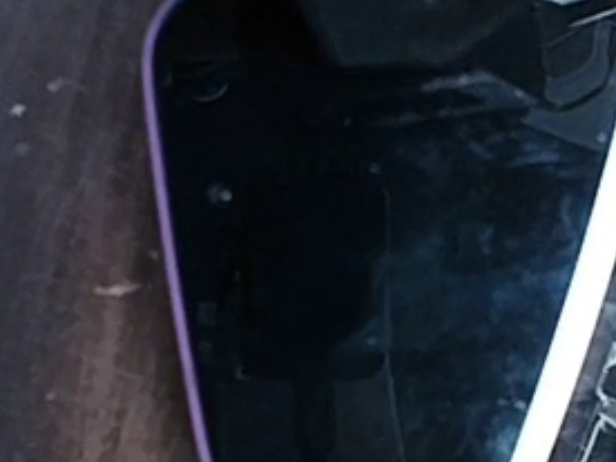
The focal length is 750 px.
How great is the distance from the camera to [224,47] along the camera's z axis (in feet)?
0.298

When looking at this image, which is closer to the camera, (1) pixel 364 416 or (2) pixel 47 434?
(1) pixel 364 416

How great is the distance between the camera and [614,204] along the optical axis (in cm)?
8.8

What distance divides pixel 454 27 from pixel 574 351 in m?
0.042

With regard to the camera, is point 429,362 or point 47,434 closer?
point 429,362

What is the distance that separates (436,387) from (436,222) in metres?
0.020

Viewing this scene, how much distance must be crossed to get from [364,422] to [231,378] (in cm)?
1.7

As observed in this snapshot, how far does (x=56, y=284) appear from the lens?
0.113m

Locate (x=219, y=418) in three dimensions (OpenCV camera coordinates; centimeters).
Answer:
(-1.1, 2.2, 8.8)

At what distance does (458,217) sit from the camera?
0.290ft

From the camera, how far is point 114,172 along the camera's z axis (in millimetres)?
114

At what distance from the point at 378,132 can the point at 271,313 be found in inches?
0.99

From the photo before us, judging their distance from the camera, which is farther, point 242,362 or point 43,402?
point 43,402

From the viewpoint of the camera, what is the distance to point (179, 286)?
0.090 m

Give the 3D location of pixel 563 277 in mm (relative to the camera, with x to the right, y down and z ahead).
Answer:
(31, 6, 87)

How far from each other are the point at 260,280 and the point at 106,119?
44 mm

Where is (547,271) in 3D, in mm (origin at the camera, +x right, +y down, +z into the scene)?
(29, 5, 87)

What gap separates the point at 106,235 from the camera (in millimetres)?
113

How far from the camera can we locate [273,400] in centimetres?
8.8

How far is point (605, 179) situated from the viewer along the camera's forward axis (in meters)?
0.088
